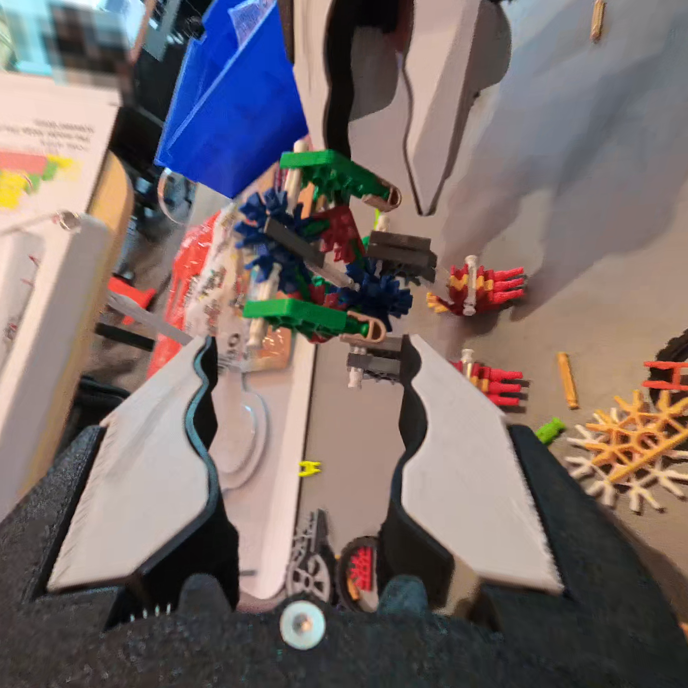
In this image, the surface at column 552, row 110 is behind the surface at column 453, row 123 by roughly 0.089 m.
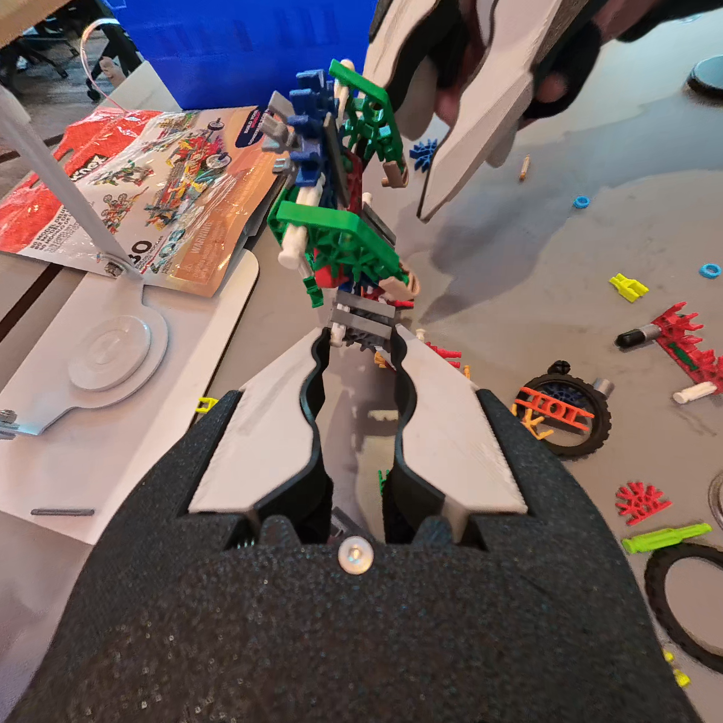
In this image, the surface at column 500, row 310 is behind the surface at column 538, row 4 by roughly 0.086 m.
